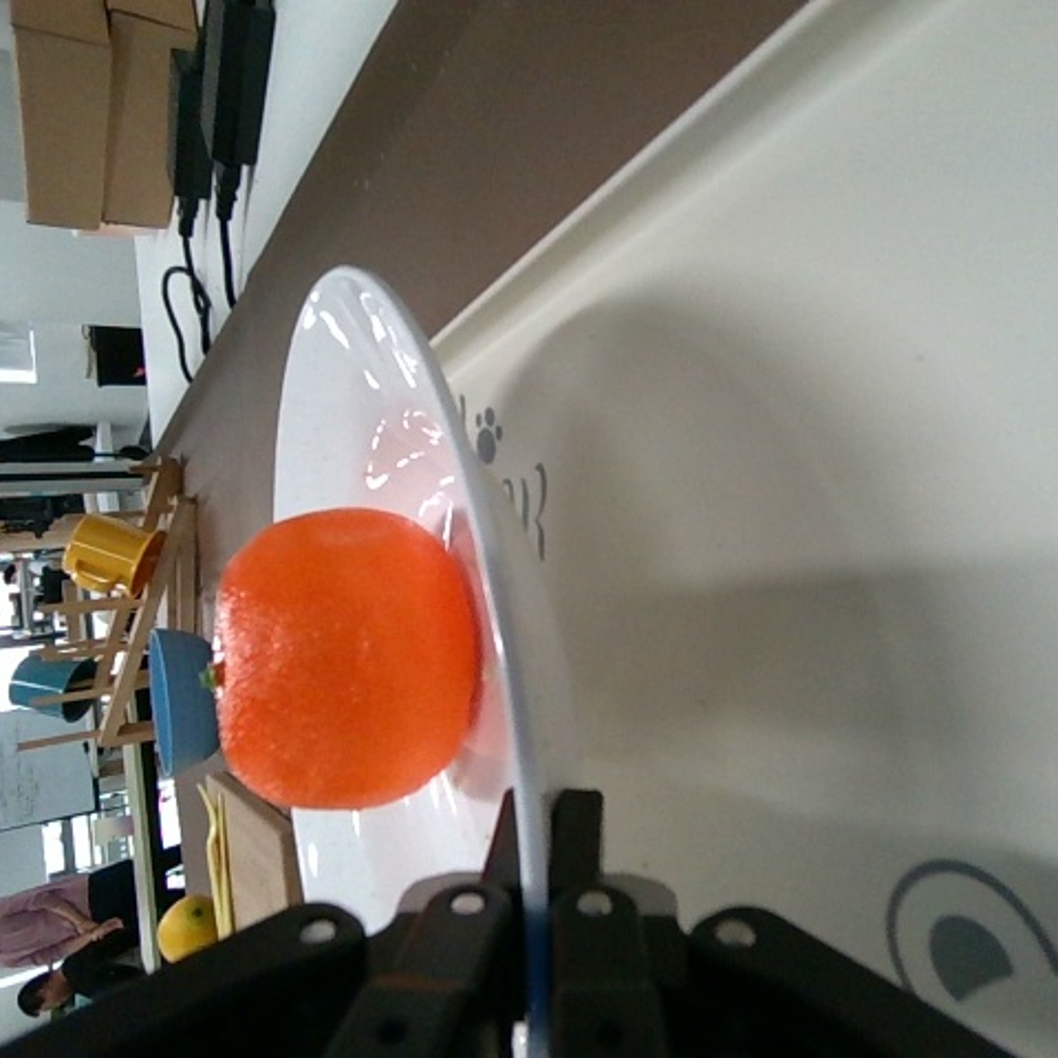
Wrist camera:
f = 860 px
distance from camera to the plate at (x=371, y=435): 24.3 cm
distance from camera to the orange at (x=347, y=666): 19.3 cm
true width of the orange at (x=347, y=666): 6.1 cm
